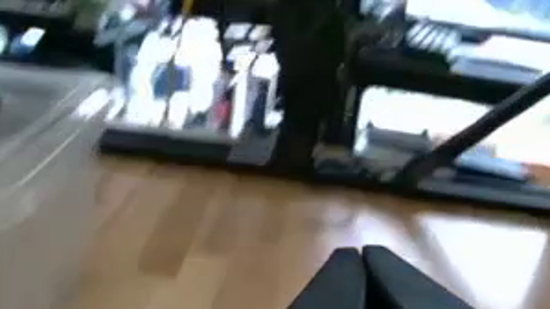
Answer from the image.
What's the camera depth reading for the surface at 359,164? 0.791 m
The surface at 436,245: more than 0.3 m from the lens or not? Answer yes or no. yes
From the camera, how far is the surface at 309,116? 0.732 m
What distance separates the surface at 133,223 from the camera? 0.574 m
